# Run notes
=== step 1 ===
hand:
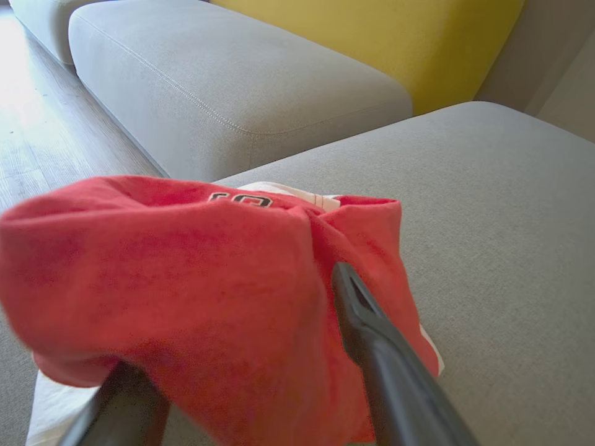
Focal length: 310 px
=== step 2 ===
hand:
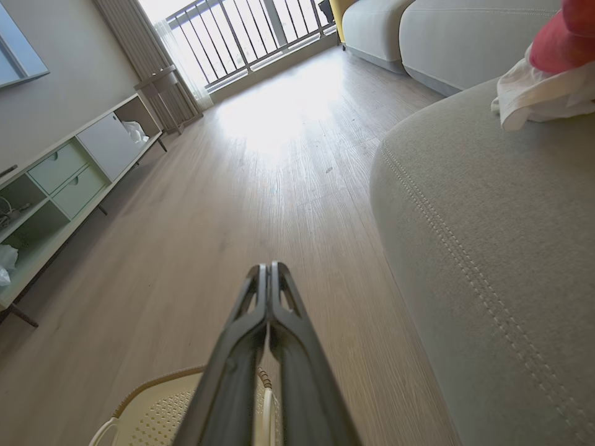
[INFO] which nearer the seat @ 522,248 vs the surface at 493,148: the seat @ 522,248
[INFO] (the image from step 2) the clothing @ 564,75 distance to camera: 9.5 inches
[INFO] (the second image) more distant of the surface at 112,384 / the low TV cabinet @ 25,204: the low TV cabinet @ 25,204
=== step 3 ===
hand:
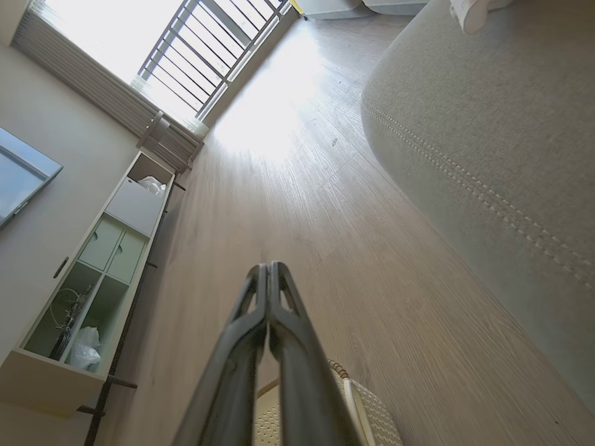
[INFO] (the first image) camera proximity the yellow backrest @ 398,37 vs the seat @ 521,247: the seat
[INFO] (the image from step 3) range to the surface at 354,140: 41.9 inches
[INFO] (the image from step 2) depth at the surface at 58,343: 38.6 inches
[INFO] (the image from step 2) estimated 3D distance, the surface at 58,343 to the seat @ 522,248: 51.4 inches
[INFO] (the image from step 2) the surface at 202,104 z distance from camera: 126.3 inches
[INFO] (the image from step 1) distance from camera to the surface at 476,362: 9.8 inches
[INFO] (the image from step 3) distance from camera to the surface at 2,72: 92.9 inches
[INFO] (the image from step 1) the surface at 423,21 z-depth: 29.4 inches
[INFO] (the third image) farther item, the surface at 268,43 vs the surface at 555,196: the surface at 268,43
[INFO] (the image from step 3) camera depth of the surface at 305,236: 38.1 inches
